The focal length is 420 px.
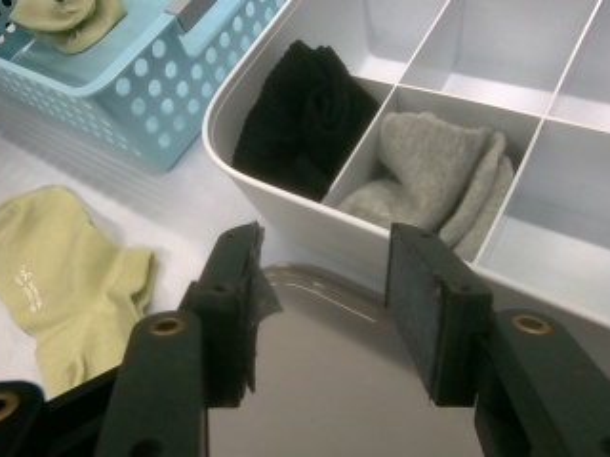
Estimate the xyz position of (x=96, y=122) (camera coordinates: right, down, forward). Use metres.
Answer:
(-0.127, -0.065, 0.247)

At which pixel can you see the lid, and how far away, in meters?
[332, 379], 0.186 meters

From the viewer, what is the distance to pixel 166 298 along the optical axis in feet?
0.757

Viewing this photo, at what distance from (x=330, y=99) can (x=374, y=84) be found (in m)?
0.025

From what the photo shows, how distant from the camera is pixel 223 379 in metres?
0.075

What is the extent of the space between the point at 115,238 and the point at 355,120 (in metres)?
0.174

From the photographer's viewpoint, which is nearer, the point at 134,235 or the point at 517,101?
the point at 517,101

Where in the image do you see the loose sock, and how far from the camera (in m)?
[46,265], 0.256 m

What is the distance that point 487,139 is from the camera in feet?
0.551

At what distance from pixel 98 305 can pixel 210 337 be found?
19.5 centimetres

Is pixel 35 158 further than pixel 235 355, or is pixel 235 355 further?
pixel 35 158

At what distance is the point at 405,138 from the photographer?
0.543 feet

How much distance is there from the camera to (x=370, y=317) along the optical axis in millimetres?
194

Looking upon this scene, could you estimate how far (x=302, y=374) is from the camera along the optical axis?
19.1 centimetres

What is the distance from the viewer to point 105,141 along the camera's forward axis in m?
0.282

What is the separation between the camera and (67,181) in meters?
0.299

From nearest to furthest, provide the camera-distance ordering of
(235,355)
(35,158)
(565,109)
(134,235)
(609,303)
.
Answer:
(235,355) → (609,303) → (565,109) → (134,235) → (35,158)

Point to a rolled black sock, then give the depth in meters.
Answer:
(304, 109), 0.182 meters

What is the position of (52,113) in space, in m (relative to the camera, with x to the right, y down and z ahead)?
(-0.195, -0.089, 0.309)

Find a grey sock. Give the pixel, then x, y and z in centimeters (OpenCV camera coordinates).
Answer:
(431,172), at (4.7, -2.1, 15.5)

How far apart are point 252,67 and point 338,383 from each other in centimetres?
14.9
